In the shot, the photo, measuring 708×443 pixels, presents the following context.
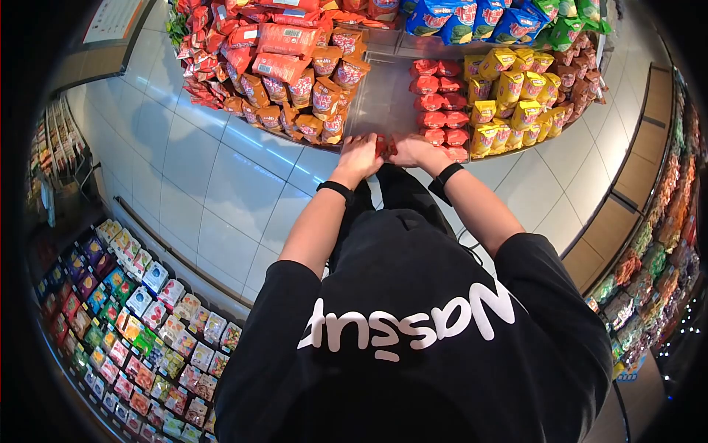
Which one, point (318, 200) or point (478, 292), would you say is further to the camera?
point (318, 200)

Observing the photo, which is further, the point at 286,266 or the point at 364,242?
the point at 364,242

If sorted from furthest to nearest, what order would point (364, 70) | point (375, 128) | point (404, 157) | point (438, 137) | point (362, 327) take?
point (375, 128), point (438, 137), point (404, 157), point (364, 70), point (362, 327)

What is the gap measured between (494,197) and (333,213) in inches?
11.19

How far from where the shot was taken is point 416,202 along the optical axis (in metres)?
0.654

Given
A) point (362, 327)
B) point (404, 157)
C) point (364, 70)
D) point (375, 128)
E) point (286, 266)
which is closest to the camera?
point (362, 327)

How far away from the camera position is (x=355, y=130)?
27.41 inches

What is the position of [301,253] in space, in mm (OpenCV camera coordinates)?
(-96, 48, 312)

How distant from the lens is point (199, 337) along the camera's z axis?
57.27 inches

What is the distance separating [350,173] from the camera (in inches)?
17.75

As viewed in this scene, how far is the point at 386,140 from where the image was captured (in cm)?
60.0

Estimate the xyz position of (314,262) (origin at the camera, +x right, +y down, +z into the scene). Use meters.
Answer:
(-0.080, 0.062, 0.328)

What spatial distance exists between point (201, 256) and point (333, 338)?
7.509 ft

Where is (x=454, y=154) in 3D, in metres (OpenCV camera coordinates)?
(0.223, -0.171, 0.545)

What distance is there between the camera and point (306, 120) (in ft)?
1.490

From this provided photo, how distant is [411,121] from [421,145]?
11.62 inches

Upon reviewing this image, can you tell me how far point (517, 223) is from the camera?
0.314 metres

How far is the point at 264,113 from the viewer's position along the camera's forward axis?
44.7 centimetres

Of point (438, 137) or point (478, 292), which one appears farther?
point (438, 137)

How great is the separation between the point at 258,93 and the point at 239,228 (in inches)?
60.73

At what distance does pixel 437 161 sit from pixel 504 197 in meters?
1.373

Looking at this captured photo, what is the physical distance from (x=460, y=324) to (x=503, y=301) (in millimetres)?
55

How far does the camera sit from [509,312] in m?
0.193
